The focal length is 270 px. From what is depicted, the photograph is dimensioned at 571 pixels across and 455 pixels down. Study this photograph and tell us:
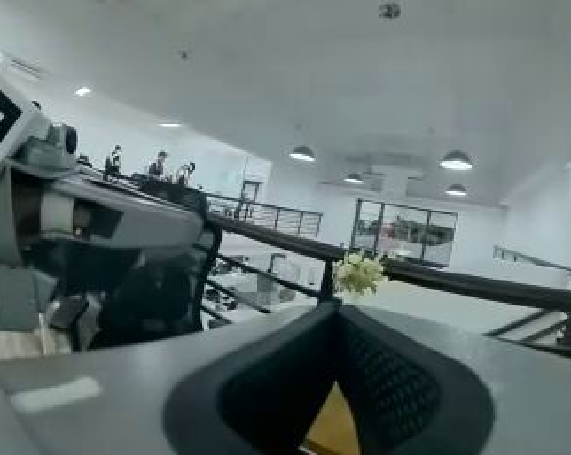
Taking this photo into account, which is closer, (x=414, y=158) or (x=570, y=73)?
(x=570, y=73)

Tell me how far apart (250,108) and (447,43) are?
3.568 metres

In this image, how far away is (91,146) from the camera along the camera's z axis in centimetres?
424.8

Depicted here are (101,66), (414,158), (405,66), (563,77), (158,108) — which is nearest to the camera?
(563,77)

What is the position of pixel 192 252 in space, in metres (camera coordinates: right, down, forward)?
(-0.442, 0.124, 1.293)

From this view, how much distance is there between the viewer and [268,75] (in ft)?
13.570

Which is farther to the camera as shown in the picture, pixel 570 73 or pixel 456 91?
pixel 456 91

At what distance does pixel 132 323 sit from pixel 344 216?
511.9cm

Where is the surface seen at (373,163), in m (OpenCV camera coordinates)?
(1.878, -1.353, 5.422)

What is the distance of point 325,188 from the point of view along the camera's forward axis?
5893 mm

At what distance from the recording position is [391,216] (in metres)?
5.430

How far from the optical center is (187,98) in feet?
14.025

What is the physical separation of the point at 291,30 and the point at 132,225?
3820 millimetres

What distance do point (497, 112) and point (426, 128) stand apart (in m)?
1.429

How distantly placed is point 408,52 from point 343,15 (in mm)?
1002

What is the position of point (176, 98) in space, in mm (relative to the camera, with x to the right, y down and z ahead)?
(-1959, -2151, 4232)

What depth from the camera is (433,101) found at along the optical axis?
3.489 meters

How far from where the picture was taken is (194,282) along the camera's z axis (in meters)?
1.285

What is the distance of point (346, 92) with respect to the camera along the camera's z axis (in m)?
4.015

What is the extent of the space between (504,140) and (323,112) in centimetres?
344.4

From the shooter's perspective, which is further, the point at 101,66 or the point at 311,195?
the point at 311,195

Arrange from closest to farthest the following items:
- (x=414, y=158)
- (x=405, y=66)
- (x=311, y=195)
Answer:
(x=405, y=66) → (x=414, y=158) → (x=311, y=195)

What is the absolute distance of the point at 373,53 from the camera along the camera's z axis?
297.4cm
